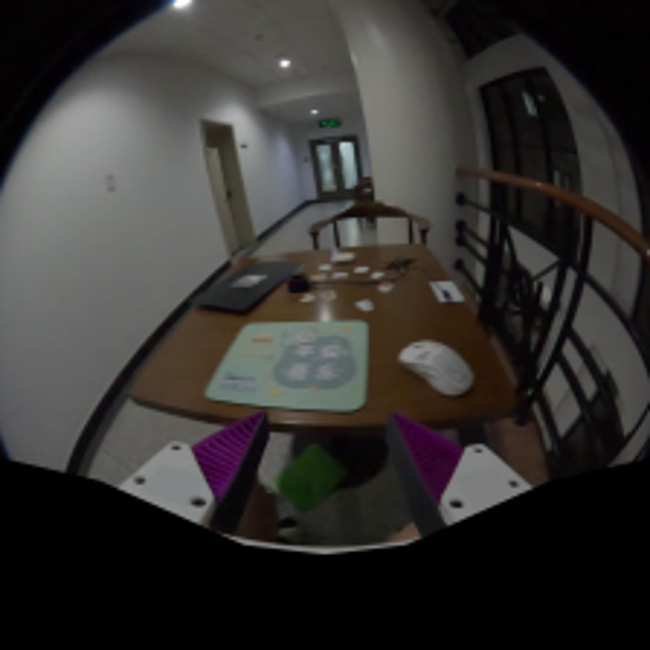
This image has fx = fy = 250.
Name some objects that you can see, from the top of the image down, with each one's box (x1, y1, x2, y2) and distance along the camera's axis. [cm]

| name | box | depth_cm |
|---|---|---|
| wooden chair | [310, 200, 429, 250] | 141.2 |
| black laptop | [197, 261, 302, 313] | 69.2 |
| small black object | [287, 273, 310, 293] | 63.7 |
| small white object | [429, 281, 464, 302] | 57.5 |
| green mouse pad | [206, 322, 369, 412] | 41.2 |
| white computer mouse | [398, 342, 473, 398] | 33.2 |
| small white object | [119, 441, 218, 525] | 6.7 |
| small white object | [438, 444, 531, 525] | 6.7 |
| green cloth | [276, 444, 348, 511] | 87.9 |

